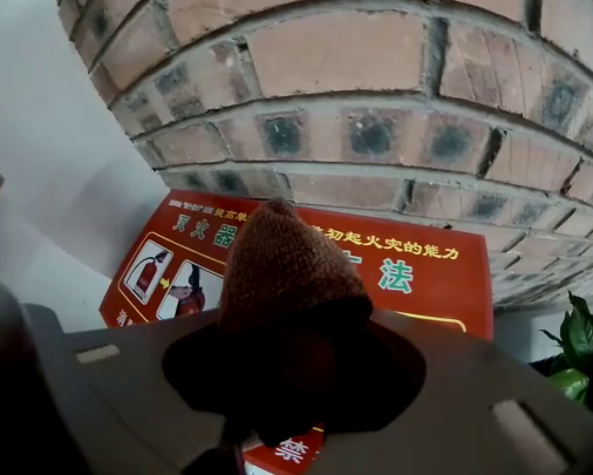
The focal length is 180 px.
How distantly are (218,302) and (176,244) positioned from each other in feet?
0.291

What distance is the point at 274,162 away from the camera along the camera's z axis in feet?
0.537

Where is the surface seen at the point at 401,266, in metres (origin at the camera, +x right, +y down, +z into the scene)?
(0.071, 0.021, 0.111)

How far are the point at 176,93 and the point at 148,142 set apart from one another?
0.115 m

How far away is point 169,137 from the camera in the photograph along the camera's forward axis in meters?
0.164

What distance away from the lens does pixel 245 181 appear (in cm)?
20.2

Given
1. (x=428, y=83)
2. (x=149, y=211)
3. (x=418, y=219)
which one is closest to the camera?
(x=428, y=83)

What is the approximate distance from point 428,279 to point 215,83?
0.706ft

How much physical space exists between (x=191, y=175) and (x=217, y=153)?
0.080 metres

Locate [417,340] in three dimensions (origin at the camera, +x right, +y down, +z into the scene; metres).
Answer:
(0.057, 0.051, 0.070)

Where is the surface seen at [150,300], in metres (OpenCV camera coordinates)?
(-0.143, 0.067, 0.144)

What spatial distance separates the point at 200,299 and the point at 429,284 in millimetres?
171

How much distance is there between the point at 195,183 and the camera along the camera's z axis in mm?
237

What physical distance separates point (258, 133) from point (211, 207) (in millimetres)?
94

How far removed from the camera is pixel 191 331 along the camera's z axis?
77 mm

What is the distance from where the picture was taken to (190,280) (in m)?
0.146

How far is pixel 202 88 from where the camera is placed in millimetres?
106

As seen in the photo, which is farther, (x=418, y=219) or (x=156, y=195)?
(x=156, y=195)

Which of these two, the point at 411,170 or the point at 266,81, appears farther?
the point at 411,170

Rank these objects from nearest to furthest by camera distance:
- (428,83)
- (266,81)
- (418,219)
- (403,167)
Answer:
(428,83) → (266,81) → (403,167) → (418,219)

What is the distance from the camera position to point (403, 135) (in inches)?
4.12

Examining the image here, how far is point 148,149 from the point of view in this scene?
19.2 cm

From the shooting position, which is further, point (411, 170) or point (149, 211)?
point (149, 211)
